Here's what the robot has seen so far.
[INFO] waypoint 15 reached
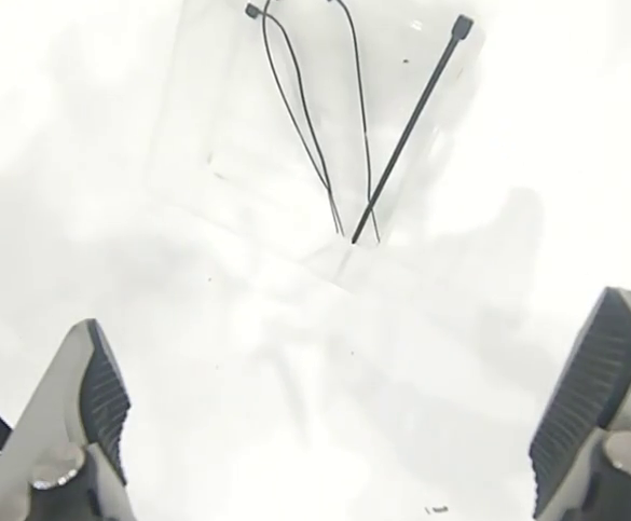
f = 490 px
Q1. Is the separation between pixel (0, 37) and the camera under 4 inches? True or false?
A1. False.

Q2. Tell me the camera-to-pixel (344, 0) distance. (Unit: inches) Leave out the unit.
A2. 7.3

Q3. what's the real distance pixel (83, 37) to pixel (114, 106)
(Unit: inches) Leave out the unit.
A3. 1.2

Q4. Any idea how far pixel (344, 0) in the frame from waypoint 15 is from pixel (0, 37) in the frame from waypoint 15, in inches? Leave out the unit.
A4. 6.3

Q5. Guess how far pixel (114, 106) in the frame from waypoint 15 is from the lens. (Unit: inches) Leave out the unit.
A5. 8.9

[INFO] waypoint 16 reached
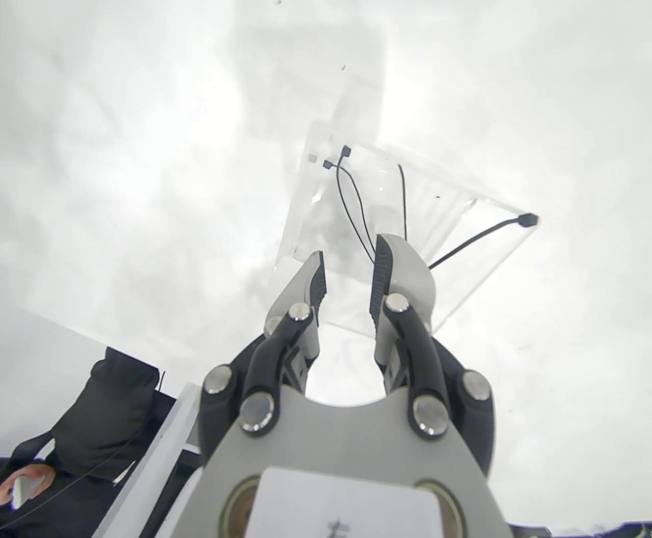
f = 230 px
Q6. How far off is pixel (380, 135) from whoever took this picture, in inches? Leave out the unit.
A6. 4.6

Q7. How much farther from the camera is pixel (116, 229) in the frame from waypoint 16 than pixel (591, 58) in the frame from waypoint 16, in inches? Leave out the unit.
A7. 2.5

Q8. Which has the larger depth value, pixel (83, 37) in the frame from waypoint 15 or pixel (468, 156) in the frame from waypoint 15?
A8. pixel (83, 37) in the frame from waypoint 15

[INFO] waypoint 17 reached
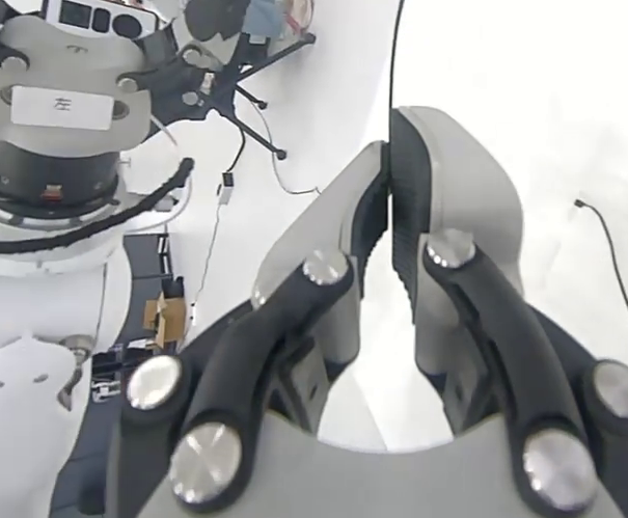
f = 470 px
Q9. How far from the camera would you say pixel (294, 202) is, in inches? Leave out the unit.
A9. 94.7

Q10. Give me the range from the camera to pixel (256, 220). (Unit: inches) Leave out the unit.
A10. 115.4

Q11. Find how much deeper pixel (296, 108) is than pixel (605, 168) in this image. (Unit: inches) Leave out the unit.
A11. 80.8

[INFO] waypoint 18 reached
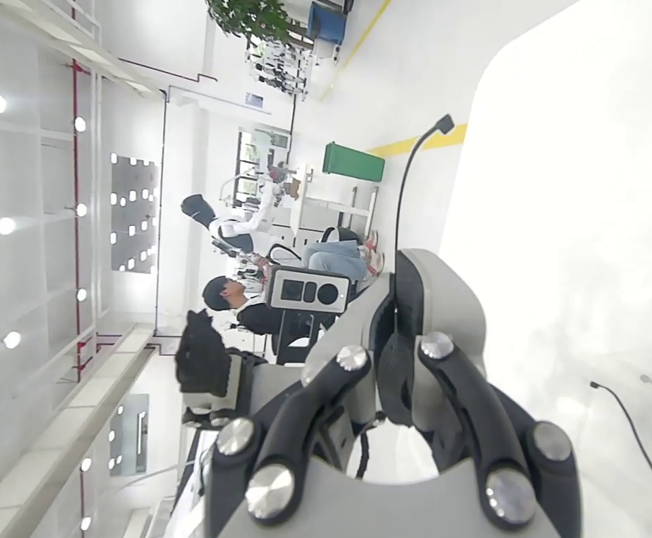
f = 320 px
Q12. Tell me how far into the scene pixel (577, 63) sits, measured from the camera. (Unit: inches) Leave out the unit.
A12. 9.0

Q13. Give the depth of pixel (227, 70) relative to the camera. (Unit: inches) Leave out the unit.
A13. 228.5

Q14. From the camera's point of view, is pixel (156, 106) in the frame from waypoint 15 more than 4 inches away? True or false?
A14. True.

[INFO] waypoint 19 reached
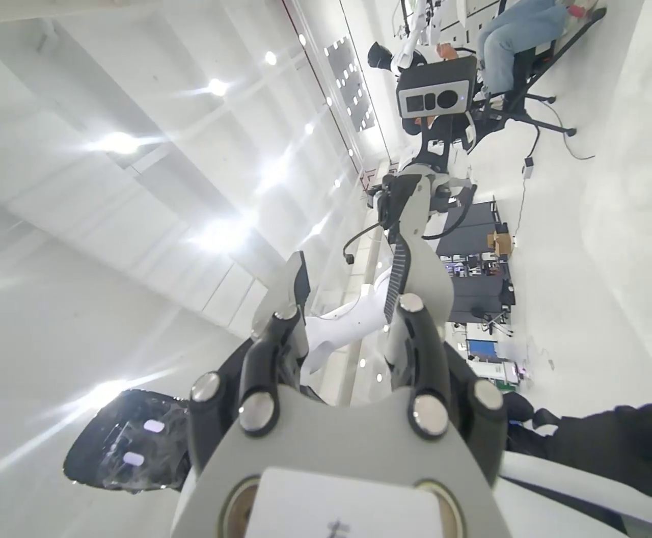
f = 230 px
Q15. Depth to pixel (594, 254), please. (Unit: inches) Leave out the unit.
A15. 12.2

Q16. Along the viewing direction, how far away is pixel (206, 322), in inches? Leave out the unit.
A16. 155.2

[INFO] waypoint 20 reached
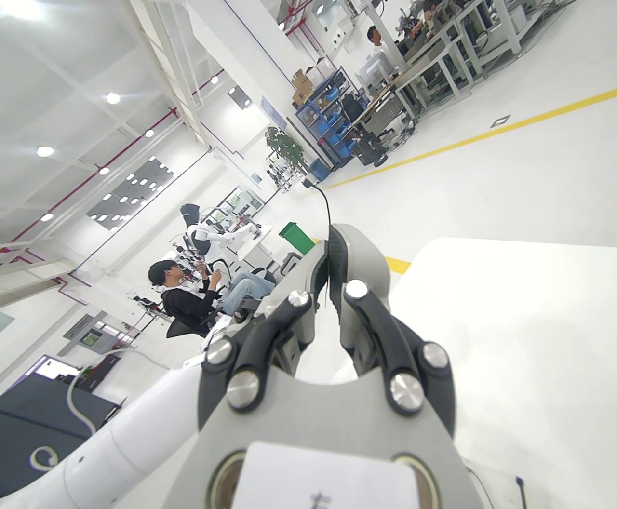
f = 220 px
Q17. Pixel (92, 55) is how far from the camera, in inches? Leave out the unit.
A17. 134.8

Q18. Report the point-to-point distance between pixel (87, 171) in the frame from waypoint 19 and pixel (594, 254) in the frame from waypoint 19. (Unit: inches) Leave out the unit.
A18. 176.1

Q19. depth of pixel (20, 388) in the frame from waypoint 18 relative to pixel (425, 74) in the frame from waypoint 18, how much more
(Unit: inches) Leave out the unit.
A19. 111.4

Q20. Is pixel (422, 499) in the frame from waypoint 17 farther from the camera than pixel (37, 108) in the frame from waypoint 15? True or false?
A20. False.

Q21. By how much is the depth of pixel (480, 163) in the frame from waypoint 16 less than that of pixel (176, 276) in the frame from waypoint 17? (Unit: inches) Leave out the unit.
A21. 184.2

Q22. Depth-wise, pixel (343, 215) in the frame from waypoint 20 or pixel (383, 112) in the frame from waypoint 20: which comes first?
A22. pixel (343, 215) in the frame from waypoint 20

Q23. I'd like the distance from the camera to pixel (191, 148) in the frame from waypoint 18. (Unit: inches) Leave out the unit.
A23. 243.1

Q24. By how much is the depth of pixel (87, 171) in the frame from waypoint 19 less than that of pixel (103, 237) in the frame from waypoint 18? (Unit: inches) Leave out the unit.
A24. 132.6

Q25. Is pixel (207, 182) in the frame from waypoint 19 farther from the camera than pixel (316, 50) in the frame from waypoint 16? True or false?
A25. True.

